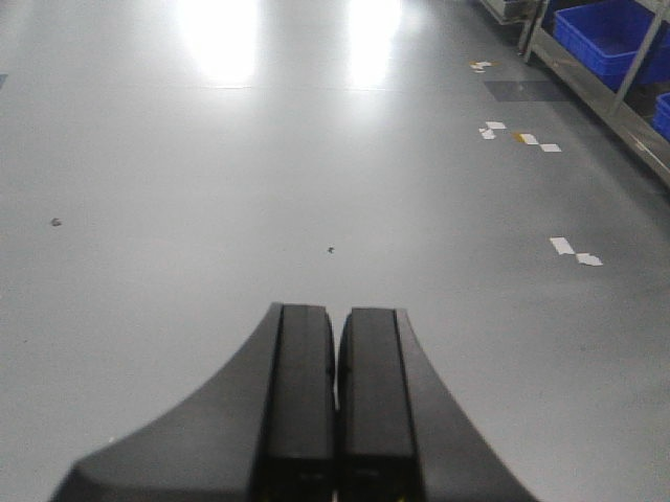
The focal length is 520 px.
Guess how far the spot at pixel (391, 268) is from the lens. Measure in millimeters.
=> 1428
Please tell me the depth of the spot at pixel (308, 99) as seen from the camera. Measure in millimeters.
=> 2046
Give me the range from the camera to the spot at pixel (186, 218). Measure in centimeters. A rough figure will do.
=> 151
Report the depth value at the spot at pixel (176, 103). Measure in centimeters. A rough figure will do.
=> 194
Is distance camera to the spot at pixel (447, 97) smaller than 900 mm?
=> no
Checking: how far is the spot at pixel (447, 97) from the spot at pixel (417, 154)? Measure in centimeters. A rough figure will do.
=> 46
